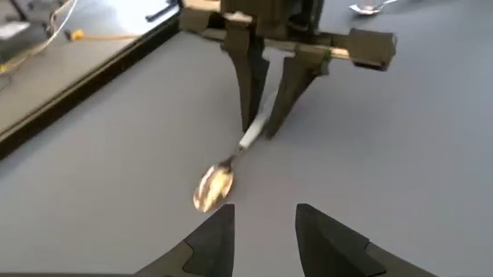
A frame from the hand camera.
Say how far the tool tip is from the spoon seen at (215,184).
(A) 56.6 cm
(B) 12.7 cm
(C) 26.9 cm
B
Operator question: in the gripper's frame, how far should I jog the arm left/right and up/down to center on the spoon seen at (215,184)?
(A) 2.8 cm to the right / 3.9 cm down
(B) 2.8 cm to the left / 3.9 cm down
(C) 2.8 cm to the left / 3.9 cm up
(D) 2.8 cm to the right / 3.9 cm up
B
